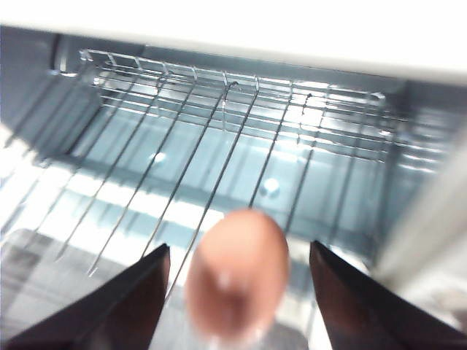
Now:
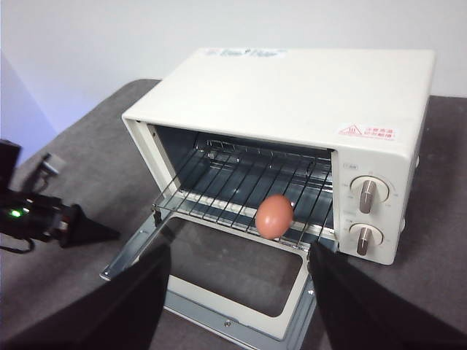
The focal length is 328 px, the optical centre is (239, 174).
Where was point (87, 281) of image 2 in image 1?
out of view
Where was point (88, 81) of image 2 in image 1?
out of view
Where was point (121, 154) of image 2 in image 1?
out of view
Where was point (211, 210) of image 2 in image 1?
[102, 207]
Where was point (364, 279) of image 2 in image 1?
on the gripper
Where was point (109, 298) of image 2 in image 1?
on the gripper
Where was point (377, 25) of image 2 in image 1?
out of view
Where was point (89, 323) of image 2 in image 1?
on the gripper
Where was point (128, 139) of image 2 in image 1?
out of view
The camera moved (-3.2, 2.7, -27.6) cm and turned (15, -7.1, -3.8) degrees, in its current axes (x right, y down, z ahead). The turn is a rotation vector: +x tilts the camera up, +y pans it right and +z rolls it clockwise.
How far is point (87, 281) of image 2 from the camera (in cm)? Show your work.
Match in image 1: out of view, so can't triangulate
Depth by eye ≈ 50.6 cm
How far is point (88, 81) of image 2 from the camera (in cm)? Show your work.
Match in image 1: out of view, so can't triangulate
Depth by eye ≈ 105.3 cm
